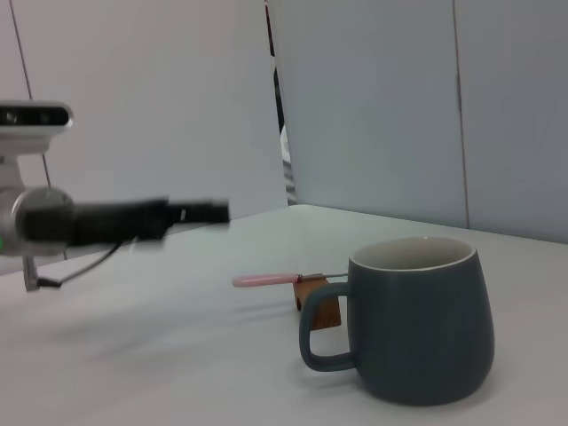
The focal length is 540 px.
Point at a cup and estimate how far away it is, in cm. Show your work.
Pixel: (421, 324)
Opposite edges: (300, 321), (492, 321)
Size in the image = 492 - 300 = 192 px
Actual size ≈ 12.0 cm
Distance from the camera = focal length · actual size / size in the image = 540 · 12.0 / 192 = 33.8 cm
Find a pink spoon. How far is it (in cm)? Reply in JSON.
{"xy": [272, 279], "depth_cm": 50.2}
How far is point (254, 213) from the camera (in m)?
1.015
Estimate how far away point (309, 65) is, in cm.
94.3
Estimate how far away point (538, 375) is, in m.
0.352
